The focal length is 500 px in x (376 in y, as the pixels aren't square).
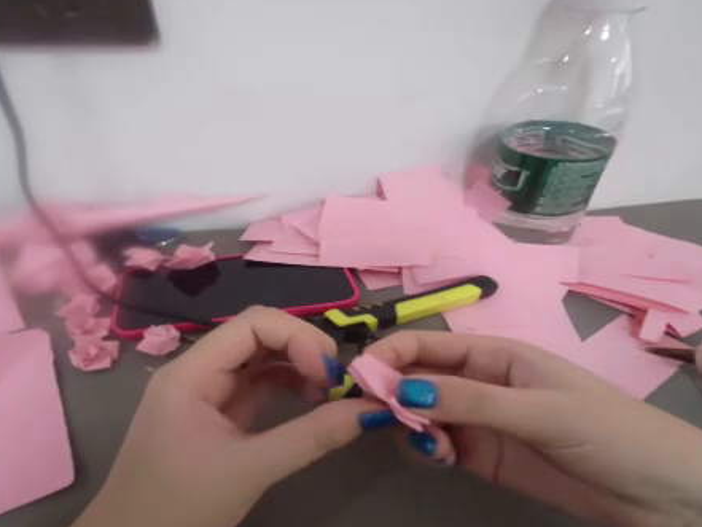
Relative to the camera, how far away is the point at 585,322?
31.8cm

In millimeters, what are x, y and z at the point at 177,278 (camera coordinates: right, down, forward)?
(-119, 14, 333)

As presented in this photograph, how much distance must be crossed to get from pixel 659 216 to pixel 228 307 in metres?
0.336

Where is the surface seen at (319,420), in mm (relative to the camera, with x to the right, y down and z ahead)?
(-11, 69, 173)

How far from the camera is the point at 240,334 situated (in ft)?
0.601

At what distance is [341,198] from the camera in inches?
13.65

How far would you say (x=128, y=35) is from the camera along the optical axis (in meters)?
0.225

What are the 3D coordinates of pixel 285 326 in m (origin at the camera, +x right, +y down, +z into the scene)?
(-0.025, 0.031, 0.186)

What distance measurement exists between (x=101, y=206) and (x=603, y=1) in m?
0.332

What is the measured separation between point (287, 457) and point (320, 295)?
170mm

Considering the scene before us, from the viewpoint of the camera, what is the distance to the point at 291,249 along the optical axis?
1.123ft

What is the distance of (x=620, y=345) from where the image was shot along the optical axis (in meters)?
0.302

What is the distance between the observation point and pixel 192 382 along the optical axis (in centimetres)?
17.7

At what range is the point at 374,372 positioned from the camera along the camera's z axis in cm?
17.5

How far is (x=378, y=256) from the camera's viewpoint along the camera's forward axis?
33.4 centimetres
